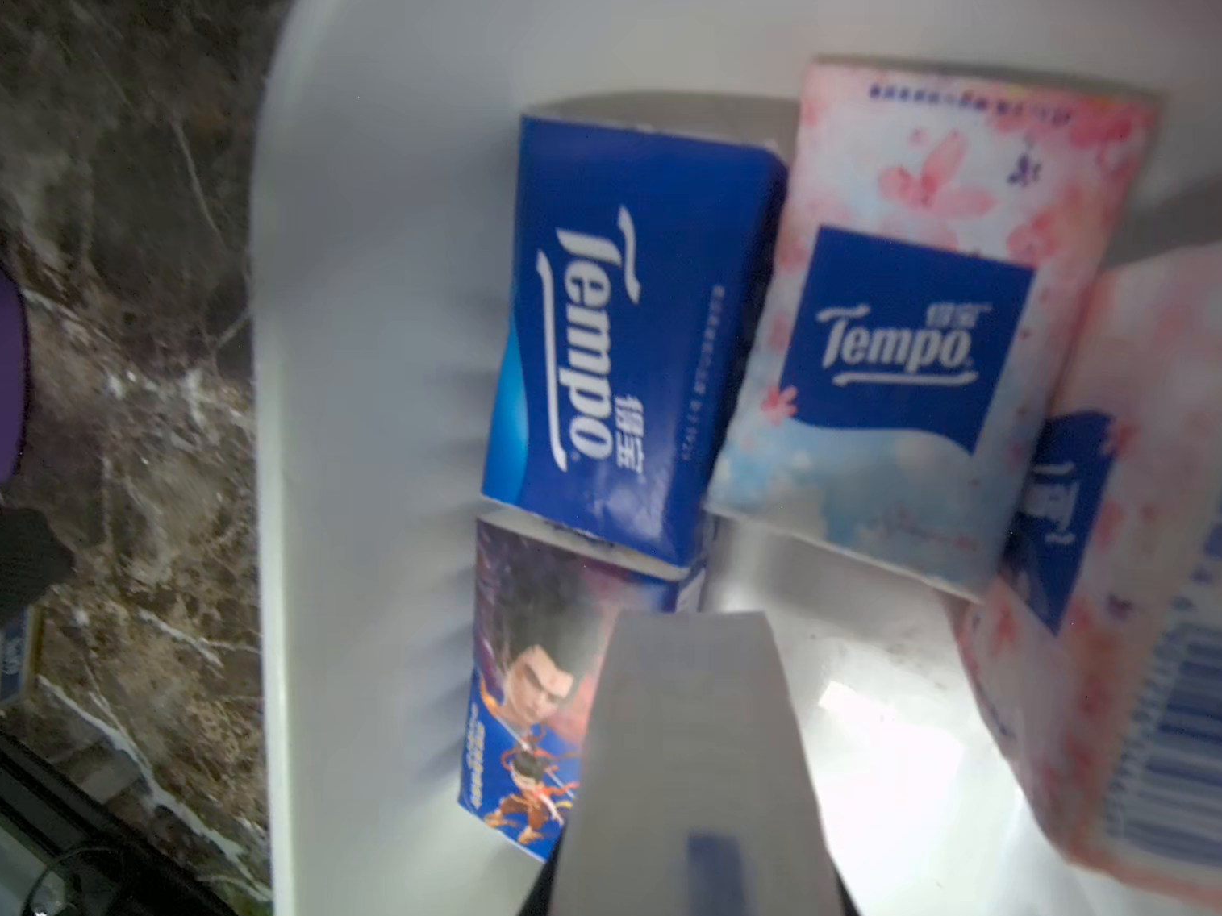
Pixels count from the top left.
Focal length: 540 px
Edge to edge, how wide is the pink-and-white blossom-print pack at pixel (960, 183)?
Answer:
Something like 1.9 in.
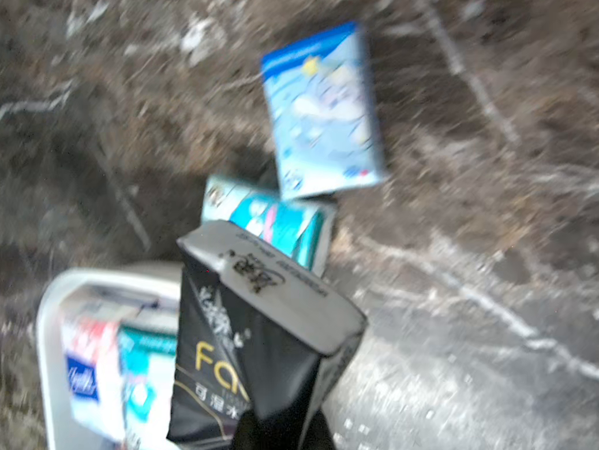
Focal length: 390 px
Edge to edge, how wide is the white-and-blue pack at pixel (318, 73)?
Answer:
Something like 2.0 in.
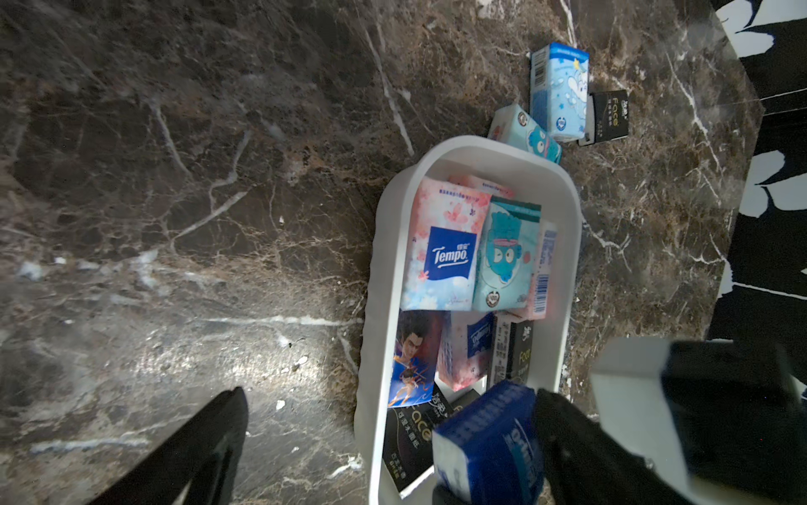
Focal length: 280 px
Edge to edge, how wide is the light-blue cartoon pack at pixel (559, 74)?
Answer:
Something like 2.1 in.
